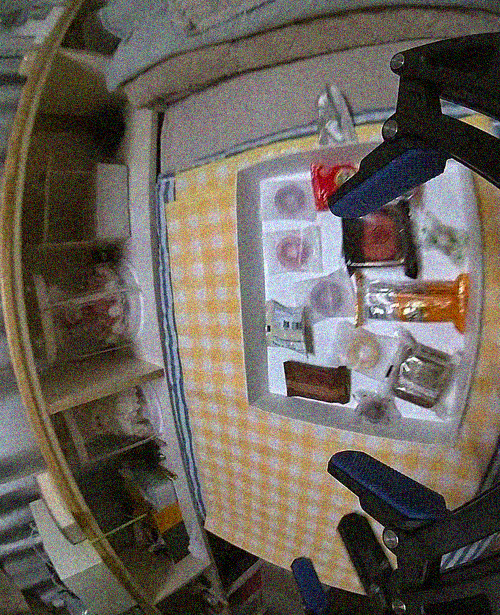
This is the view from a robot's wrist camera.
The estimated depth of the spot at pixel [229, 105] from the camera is 39.0 cm.
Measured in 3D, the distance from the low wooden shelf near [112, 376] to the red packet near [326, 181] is 47.5 cm.
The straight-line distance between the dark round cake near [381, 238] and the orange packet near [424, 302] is 7.7 cm.
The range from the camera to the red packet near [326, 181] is 29.1 cm.
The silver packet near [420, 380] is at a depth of 24.7 cm.
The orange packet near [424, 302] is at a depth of 24.3 cm.
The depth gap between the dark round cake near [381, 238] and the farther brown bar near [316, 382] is 8.3 cm.
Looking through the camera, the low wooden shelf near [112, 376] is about 47.5 cm away.
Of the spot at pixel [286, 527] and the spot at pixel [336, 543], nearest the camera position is the spot at pixel [336, 543].
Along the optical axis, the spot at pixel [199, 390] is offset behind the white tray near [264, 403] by 10.1 cm.
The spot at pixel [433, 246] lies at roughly 24.5 cm from the camera.
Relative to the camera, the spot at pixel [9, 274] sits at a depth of 29.6 cm.
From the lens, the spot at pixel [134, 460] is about 66.7 cm away.
